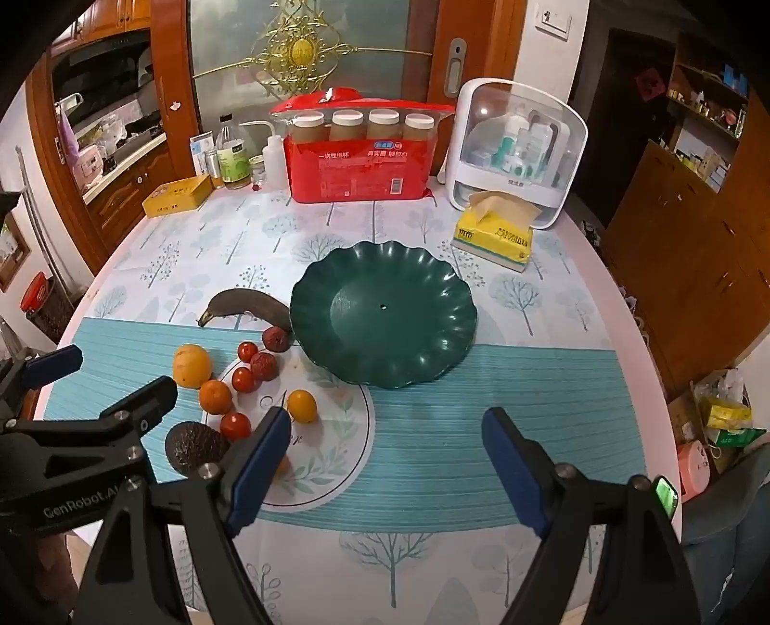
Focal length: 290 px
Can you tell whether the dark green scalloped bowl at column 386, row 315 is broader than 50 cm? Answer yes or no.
no
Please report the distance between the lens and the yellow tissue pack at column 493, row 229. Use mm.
Around 446 mm.
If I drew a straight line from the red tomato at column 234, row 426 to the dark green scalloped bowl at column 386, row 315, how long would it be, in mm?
I'd say 232 mm.
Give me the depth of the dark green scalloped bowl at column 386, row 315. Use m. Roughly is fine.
Close to 0.39 m.
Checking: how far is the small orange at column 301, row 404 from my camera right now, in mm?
Depth: 285 mm.
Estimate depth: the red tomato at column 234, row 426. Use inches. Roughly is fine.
Maybe 10 in.
